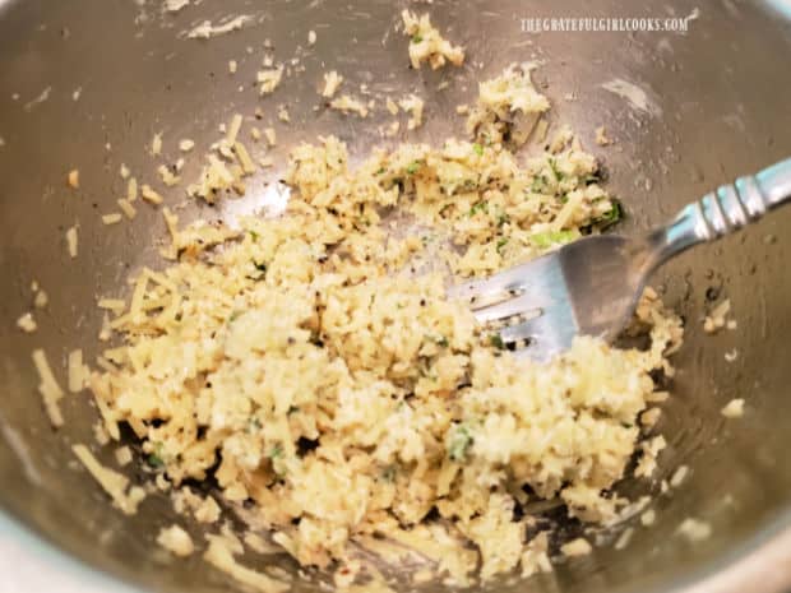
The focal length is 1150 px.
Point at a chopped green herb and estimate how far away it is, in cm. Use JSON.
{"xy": [551, 237], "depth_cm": 29.4}
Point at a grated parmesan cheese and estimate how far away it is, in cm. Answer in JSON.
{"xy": [111, 481], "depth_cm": 24.3}
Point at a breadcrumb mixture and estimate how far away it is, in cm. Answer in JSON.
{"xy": [382, 355], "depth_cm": 27.2}
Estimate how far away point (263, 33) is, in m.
0.304
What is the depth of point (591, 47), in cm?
29.9
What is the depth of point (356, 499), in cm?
25.3
